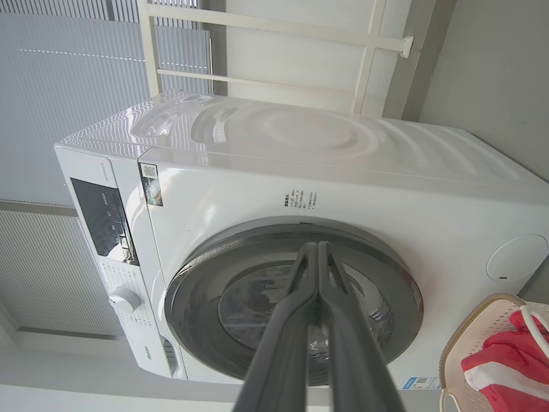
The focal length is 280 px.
Euclidean the spot at pixel (378, 111)–the spot at pixel (432, 193) (cm) = 93
nearer to lens (the spot at pixel (305, 132) / the spot at pixel (186, 43)) = spot at pixel (305, 132)
the spot at pixel (57, 84) to the spot at pixel (108, 186) dist (cm) = 121
Distance (the spot at pixel (186, 43), the spot at pixel (305, 132)) (cm) = 86
the spot at pixel (222, 47) range from camera (cm) = 116
the spot at pixel (57, 84) depth from viewpoint (cm) = 131
depth order the spot at pixel (432, 193) vs the spot at pixel (378, 111) - farther = spot at pixel (378, 111)
camera range to the spot at pixel (108, 186) (cm) = 43
